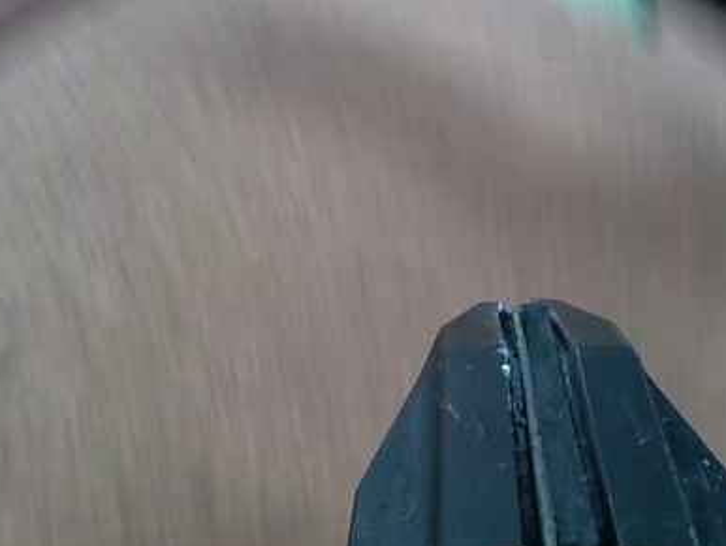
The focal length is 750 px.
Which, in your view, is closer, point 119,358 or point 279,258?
point 119,358

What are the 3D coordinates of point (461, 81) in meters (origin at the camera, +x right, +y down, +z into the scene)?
(0.034, -0.065, 0.248)

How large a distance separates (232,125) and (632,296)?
0.120 metres

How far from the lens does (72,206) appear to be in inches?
6.85

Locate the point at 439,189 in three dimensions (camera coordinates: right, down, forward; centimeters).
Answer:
(2.2, -2.4, 20.9)

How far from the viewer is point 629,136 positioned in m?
0.250

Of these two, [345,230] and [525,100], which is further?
[525,100]

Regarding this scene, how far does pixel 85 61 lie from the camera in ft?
0.689

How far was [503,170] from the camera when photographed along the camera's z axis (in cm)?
22.2

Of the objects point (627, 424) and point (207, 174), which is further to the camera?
point (207, 174)

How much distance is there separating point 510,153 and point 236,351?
0.373ft

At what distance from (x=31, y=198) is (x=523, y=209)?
0.414 ft

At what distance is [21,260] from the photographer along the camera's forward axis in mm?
161

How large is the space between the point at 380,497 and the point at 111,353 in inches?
3.94

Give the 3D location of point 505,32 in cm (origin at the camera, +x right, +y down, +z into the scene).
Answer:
(5.4, -9.2, 27.7)

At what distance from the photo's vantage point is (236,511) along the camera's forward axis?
0.445 feet

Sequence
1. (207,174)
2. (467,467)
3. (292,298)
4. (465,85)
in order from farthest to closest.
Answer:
(465,85), (207,174), (292,298), (467,467)

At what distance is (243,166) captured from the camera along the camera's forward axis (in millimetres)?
197

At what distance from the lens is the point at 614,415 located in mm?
67

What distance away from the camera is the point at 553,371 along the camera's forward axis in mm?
74

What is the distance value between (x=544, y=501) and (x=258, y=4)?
223 millimetres

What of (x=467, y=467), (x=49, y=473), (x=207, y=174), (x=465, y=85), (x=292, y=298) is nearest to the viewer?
(x=467, y=467)
